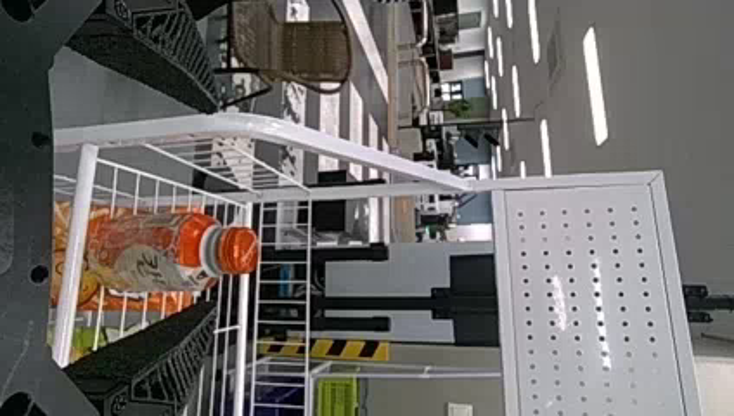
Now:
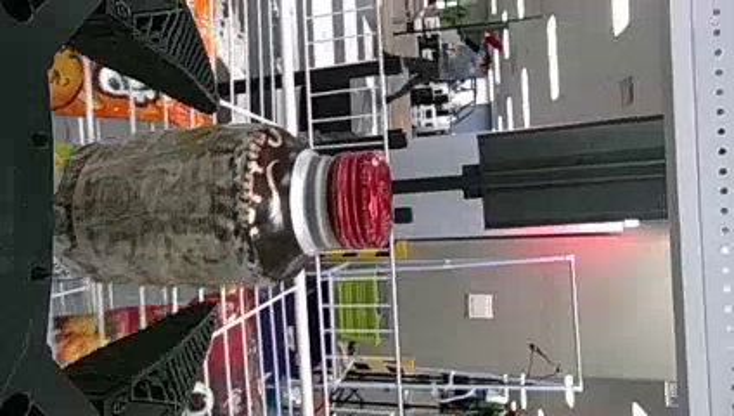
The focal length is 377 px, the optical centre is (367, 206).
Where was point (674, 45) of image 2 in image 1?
[500, 302]
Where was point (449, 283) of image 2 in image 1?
[428, 389]
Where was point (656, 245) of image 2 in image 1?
hidden
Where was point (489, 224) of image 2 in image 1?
[457, 342]
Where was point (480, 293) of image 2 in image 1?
[460, 403]
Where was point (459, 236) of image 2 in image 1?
[441, 341]
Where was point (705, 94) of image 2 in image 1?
[521, 339]
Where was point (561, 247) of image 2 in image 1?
hidden
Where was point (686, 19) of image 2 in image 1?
[508, 285]
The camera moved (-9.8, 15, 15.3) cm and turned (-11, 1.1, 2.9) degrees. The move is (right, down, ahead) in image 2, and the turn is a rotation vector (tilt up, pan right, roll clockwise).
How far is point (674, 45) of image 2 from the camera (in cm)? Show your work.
In image 1: (500, 302)
Lens distortion: small
Corrected for the turn = (500, 302) rotated by (11, -1.1, -2.9) degrees = (491, 221)
Parallax in x = 491 - 674 = -183 px
Pixels from centre = 491 - 367 = 124 px
Depth = (focal length * move right - pixels from centre * move ahead) / parallax = (377 * (-9.8) - 124 * 15.3) / (-183) = (-3694.6 - 1897.2) / (-183) = -5591.8 / (-183) = 30.6 cm
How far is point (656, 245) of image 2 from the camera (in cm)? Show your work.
In image 1: hidden, so can't triangulate
Depth by eye: about 175.6 cm
